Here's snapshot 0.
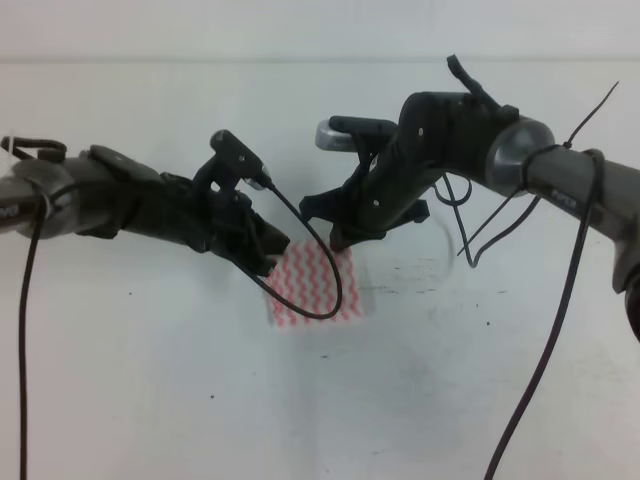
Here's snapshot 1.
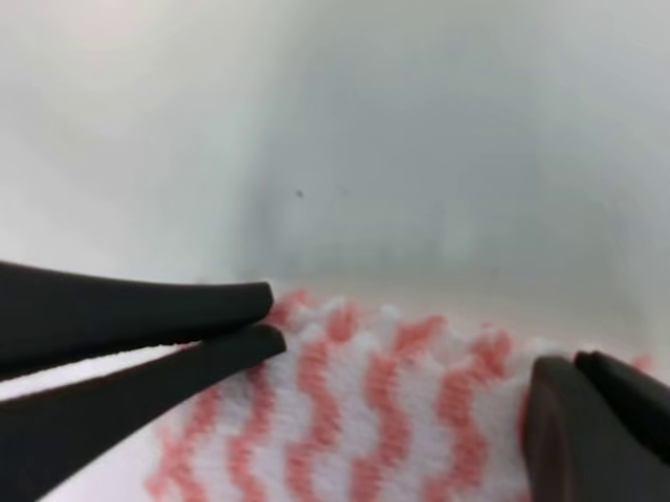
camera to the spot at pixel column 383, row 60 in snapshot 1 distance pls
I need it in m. 0.133m
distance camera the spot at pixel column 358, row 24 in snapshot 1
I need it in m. 0.134m
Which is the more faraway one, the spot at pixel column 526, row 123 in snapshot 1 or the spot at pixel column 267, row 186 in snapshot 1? the spot at pixel column 267, row 186 in snapshot 1
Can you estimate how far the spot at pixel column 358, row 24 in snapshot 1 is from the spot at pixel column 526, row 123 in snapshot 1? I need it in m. 0.041m
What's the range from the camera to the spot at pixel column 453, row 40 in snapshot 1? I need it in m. 0.127m
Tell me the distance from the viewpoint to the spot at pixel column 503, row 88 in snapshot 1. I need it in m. 0.124m
